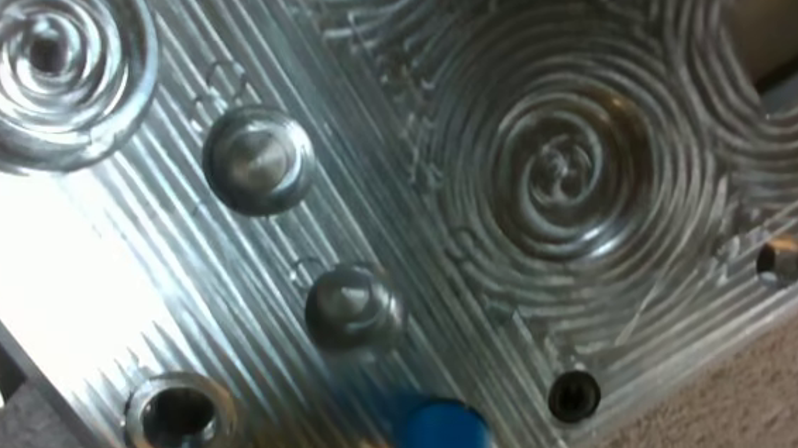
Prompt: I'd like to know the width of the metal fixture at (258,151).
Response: 1.8 centimetres

